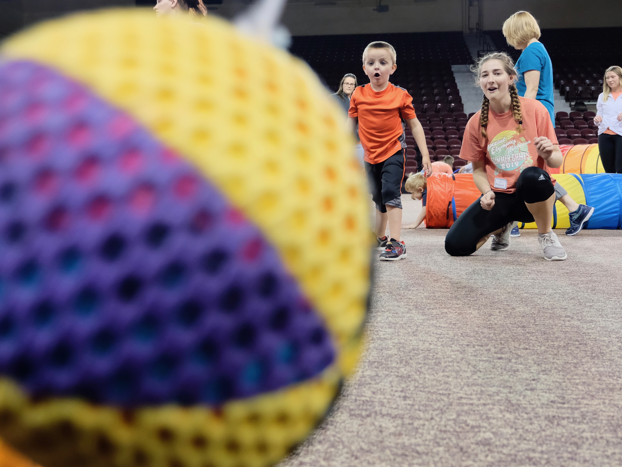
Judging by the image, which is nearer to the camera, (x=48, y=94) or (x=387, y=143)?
(x=48, y=94)

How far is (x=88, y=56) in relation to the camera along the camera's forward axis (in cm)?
40

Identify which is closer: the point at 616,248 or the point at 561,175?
the point at 616,248

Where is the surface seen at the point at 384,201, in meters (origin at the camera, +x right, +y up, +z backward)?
(0.42, 0.18, -2.83)

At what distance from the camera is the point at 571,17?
15015mm

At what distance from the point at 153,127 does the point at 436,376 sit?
92 centimetres

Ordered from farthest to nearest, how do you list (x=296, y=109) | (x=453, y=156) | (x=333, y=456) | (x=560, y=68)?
1. (x=560, y=68)
2. (x=453, y=156)
3. (x=333, y=456)
4. (x=296, y=109)

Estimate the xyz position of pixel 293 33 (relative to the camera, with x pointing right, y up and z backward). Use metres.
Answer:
(-0.56, 6.39, -15.81)

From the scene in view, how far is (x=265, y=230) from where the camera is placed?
0.36 metres

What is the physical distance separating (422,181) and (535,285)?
2.63 m

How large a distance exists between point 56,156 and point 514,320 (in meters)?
1.47

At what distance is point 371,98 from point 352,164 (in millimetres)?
2599

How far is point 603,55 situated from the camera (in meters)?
13.6

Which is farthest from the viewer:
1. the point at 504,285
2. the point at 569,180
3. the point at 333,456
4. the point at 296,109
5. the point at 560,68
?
the point at 560,68

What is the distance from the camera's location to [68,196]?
33 cm

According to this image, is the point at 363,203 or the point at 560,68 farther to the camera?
the point at 560,68

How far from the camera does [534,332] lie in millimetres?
1398

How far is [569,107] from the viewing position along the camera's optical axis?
1202 cm

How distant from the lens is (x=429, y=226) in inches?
171

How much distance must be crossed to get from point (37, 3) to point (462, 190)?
15.3 m

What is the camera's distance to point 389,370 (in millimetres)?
1136

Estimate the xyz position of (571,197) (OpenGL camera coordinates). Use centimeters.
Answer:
(205, 29, -387)

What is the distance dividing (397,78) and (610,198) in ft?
33.3
